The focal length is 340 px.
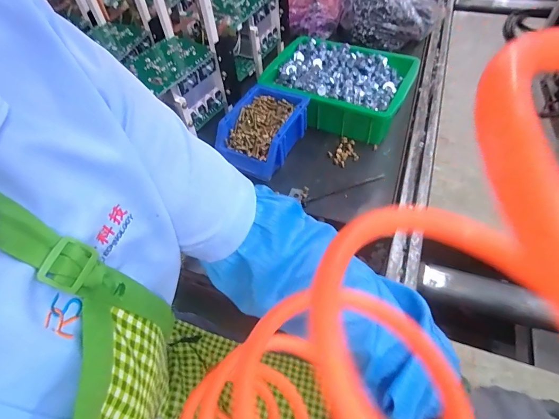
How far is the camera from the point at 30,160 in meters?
0.173

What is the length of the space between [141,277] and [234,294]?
84 millimetres

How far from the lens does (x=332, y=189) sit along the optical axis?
1.714ft

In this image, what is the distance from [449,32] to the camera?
2.542 feet

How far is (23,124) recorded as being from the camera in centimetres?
17.3

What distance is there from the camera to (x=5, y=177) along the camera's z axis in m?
0.168

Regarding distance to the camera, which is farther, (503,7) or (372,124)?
(503,7)

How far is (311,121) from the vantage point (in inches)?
23.55

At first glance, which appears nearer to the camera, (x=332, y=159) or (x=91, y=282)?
(x=91, y=282)

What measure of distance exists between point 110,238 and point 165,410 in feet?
0.648

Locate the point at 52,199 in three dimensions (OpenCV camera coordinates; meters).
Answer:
(-0.123, -0.005, 0.183)

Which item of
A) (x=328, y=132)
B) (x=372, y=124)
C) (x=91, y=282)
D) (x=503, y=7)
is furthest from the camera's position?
(x=503, y=7)

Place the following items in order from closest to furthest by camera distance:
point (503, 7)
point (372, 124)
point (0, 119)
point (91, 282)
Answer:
1. point (0, 119)
2. point (91, 282)
3. point (372, 124)
4. point (503, 7)

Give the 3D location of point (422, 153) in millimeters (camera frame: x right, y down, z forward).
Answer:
(245, -96, 579)

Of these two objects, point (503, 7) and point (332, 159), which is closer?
point (332, 159)

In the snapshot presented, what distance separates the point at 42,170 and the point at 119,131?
0.046 meters

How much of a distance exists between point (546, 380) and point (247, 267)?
350 mm

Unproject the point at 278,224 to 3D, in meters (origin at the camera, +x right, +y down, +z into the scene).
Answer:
(0.000, 0.012, 0.285)

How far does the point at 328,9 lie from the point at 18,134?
76.5 centimetres

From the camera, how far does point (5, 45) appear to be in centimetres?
17.3

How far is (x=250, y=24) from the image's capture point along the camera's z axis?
2.072 feet

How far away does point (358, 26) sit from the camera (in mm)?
691

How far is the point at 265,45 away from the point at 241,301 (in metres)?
0.585
